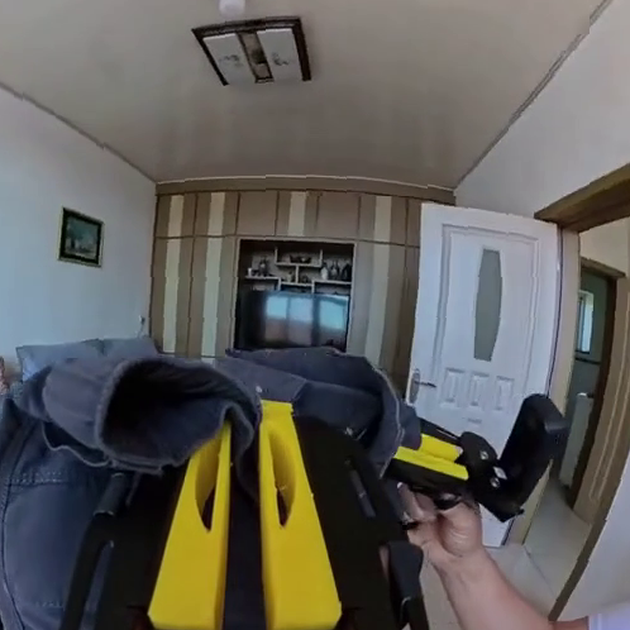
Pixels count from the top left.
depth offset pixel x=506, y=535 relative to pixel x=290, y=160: -1.55 metres
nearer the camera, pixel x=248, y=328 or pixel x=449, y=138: Pixel x=449, y=138
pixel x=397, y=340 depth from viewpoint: 4.08 metres
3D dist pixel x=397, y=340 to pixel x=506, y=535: 2.34 metres
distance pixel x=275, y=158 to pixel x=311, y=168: 0.44 metres
